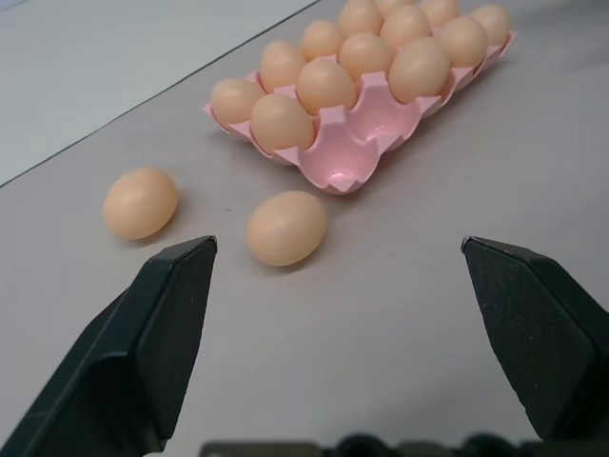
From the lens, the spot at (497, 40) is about 29cm away.
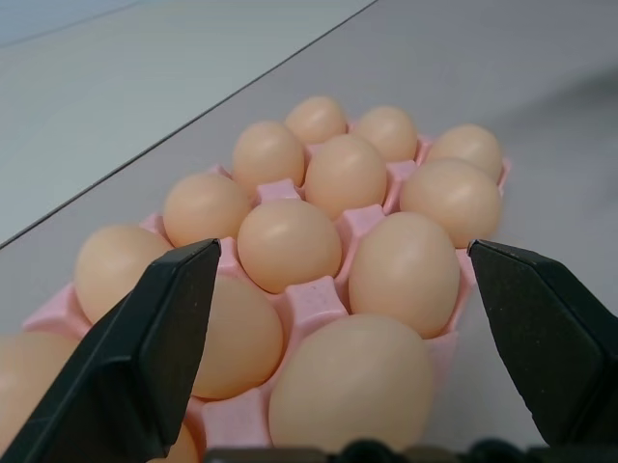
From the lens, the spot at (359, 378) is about 10cm away.
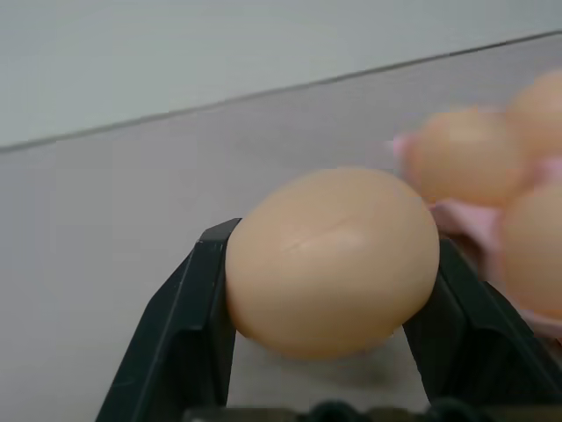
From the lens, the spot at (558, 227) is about 9cm away.
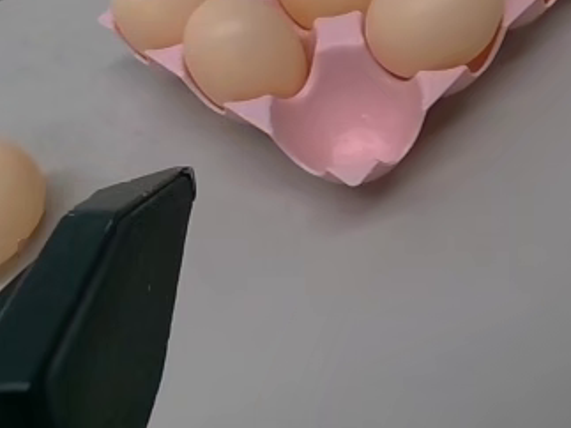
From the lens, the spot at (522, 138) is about 24cm away.
